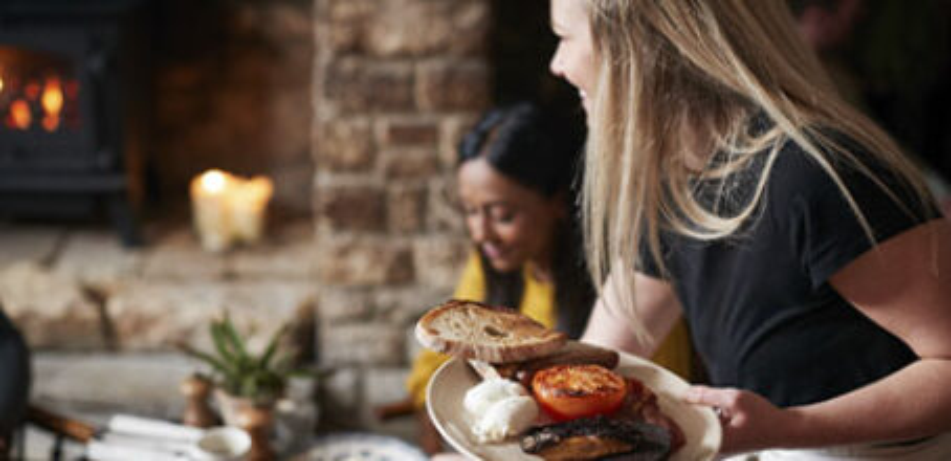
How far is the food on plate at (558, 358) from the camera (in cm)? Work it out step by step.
Endpoints: (501, 375), (615, 351)
True span ≈ 12.4 cm
Apparent span = sqrt((615 - 501)^2 + (375 - 351)^2) = 116 px
Focal length ≈ 1050 px
Depth = focal length * true span / apparent span = 1050 * 12.4 / 116 = 112.2 cm
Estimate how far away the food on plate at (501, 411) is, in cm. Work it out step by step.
Endpoints: (464, 410), (539, 410)
True span ≈ 7.3 cm
Apparent span = 539 - 464 = 75 px
Depth = focal length * true span / apparent span = 1050 * 7.3 / 75 = 102.2 cm
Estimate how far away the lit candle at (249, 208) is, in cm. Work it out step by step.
Endpoints: (261, 175), (245, 242)
True span ≈ 20.2 cm
Apparent span = sqrt((261 - 245)^2 + (242 - 175)^2) = 69 px
Depth = focal length * true span / apparent span = 1050 * 20.2 / 69 = 307.4 cm
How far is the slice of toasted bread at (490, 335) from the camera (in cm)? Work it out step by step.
Endpoints: (418, 319), (559, 348)
True span ≈ 15.0 cm
Apparent span = sqrt((559 - 418)^2 + (348 - 319)^2) = 144 px
Depth = focal length * true span / apparent span = 1050 * 15.0 / 144 = 109.4 cm
